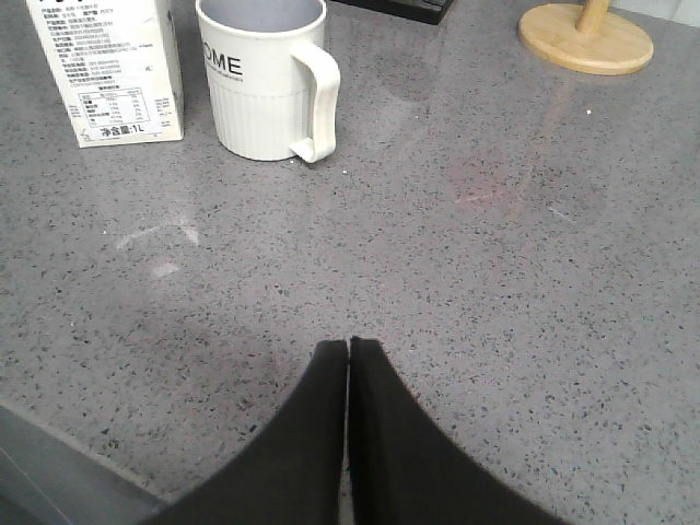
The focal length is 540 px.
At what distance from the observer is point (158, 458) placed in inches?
9.40

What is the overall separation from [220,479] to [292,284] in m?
0.243

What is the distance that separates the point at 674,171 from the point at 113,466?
1.397 ft

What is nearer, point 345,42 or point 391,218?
point 391,218

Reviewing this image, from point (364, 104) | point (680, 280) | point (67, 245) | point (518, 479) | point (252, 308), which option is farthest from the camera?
point (364, 104)

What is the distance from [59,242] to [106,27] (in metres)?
0.128

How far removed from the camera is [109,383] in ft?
0.856

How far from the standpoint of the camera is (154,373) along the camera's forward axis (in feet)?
0.872

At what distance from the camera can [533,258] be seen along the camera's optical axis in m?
0.339

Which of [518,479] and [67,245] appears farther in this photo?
[67,245]

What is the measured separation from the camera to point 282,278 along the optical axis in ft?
1.027

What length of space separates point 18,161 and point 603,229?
39.4 centimetres

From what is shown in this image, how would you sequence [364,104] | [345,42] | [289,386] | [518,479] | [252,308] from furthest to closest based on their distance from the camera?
1. [345,42]
2. [364,104]
3. [252,308]
4. [289,386]
5. [518,479]

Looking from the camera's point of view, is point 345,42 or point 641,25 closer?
point 345,42

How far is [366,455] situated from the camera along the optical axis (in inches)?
2.77

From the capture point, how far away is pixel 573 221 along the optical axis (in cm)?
36.7

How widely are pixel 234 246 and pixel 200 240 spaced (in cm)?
2.1

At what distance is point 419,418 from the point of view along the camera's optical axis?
0.080m

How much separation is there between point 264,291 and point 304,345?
0.043 m

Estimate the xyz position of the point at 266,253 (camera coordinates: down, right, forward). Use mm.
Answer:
(2, -48, 325)

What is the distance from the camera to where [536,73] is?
50.4 centimetres

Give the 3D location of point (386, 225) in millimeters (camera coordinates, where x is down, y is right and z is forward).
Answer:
(-16, 26, 350)

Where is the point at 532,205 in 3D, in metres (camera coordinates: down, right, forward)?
(-0.031, 0.129, 0.375)
